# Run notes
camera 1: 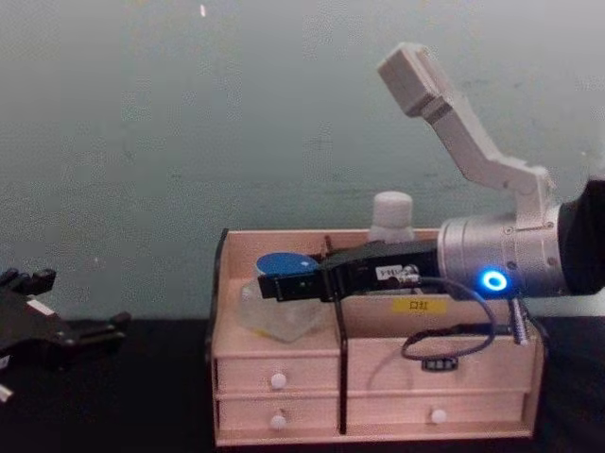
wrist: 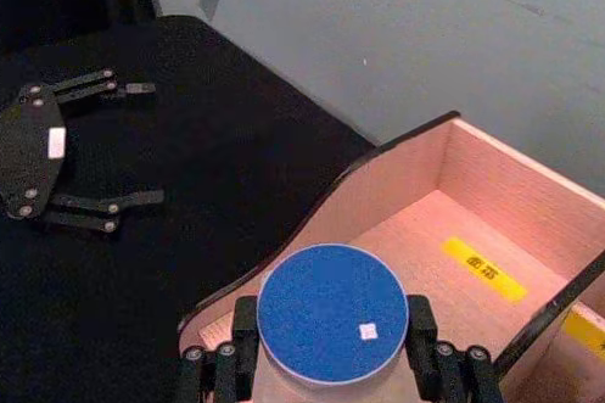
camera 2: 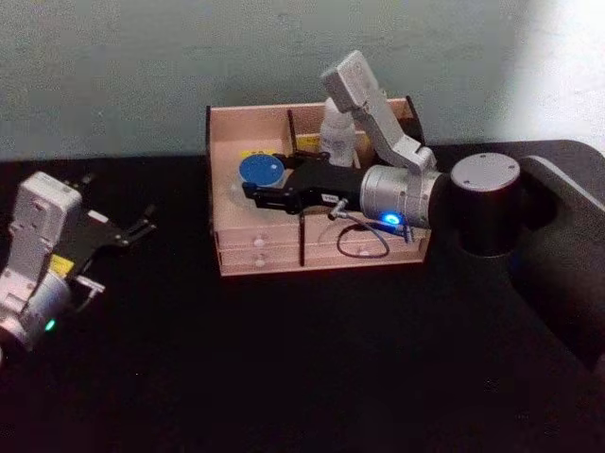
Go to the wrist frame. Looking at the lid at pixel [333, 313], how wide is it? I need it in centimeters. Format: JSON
{"result_cm": 4.5}
